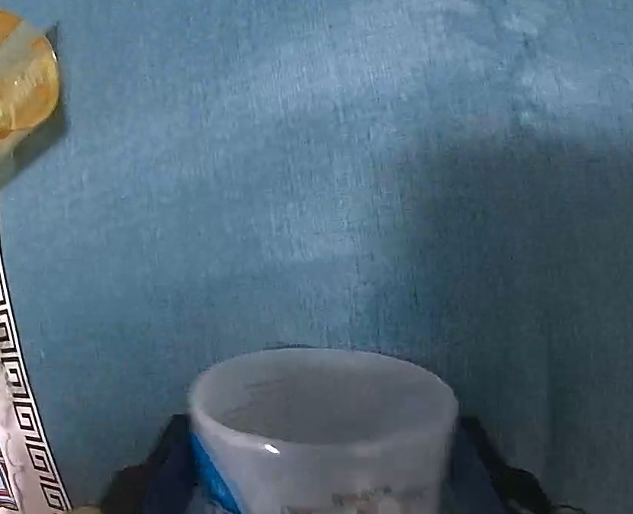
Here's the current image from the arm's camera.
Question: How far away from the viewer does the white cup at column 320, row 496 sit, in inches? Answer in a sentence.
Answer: The depth is 3.2 in.

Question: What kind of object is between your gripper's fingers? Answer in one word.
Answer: Cup

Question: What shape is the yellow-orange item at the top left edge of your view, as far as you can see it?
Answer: Rounded, partly cut off

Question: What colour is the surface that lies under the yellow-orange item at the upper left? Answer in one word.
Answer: Blue

